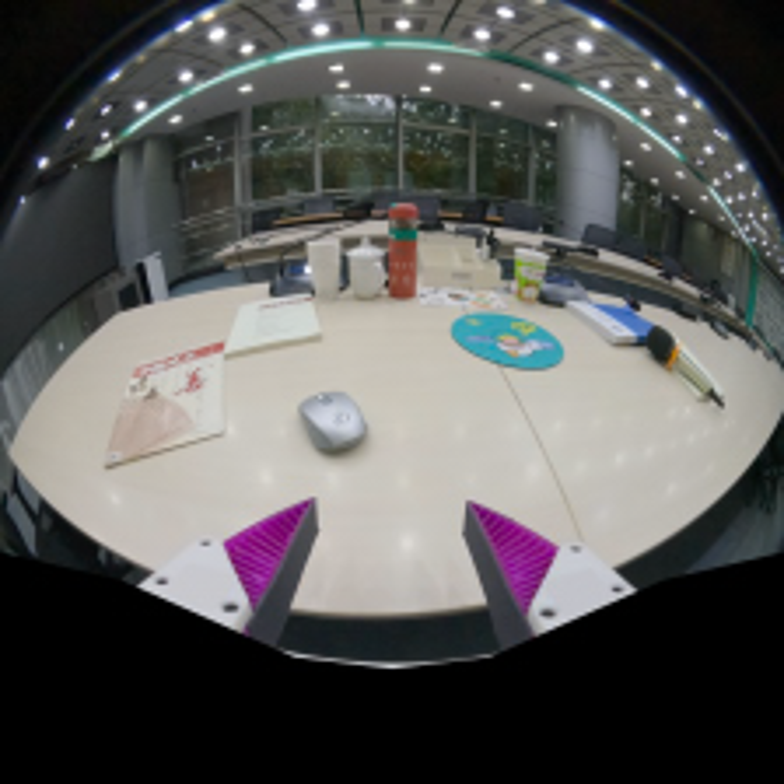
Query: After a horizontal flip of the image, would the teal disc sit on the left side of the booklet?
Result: yes
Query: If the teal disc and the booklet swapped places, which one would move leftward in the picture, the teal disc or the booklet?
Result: the teal disc
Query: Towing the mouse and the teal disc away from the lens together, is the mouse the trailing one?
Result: yes
